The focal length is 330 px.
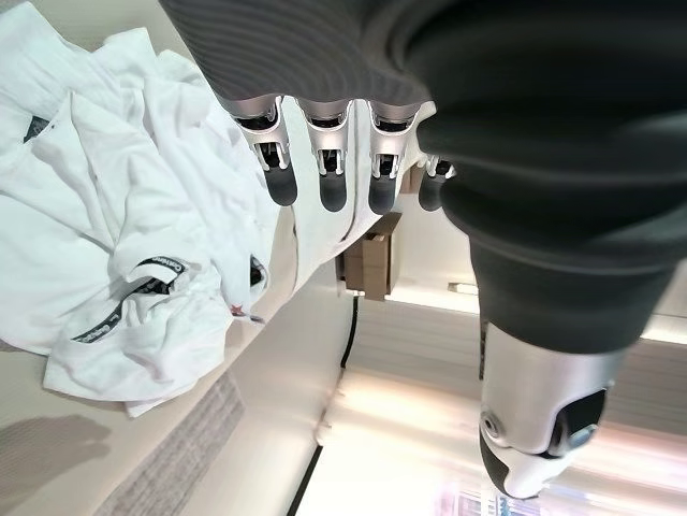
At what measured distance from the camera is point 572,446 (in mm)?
68

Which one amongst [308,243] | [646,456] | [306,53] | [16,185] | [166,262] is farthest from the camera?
[646,456]

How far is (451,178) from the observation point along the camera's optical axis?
0.224 feet

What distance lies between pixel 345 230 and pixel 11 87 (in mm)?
796

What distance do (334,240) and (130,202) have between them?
612 mm

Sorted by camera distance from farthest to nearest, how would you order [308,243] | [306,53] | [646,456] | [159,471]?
[646,456] > [159,471] > [308,243] > [306,53]

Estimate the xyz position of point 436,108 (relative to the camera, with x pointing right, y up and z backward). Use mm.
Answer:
(15, 31, -63)

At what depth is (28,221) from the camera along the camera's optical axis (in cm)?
24.4

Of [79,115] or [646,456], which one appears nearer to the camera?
[79,115]

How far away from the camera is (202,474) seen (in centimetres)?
126.0

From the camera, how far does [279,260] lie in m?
0.586

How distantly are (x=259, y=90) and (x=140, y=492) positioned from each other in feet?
4.195

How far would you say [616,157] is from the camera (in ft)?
0.140

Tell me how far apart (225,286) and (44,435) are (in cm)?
20.3

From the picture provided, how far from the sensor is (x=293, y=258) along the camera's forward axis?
637 mm

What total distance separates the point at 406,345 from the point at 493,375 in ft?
8.573

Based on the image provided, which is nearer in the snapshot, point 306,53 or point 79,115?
point 306,53

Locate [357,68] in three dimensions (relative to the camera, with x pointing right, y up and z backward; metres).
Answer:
(0.001, 0.047, -0.076)

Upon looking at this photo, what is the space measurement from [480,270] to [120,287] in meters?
0.337

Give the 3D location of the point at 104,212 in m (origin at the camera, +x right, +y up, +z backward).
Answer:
(-0.208, 0.054, -0.283)

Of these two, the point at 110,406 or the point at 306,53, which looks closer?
the point at 306,53

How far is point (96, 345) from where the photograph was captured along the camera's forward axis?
293 mm

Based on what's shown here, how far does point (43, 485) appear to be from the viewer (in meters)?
0.311
